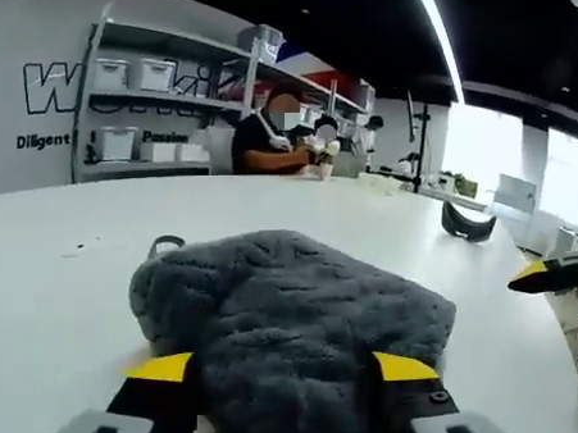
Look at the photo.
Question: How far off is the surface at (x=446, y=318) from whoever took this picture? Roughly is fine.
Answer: 16 cm.

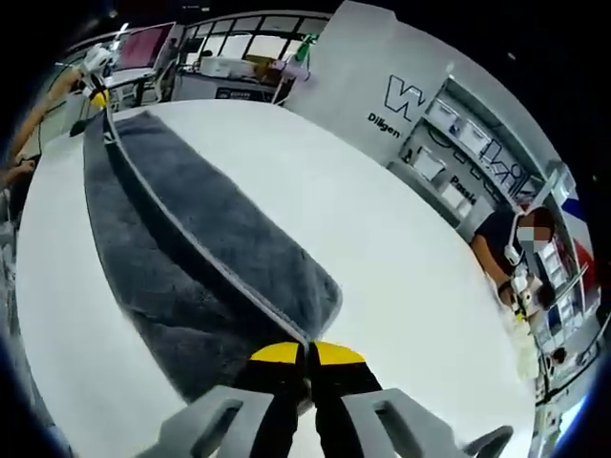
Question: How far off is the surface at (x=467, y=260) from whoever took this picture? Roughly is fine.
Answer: 61 cm.

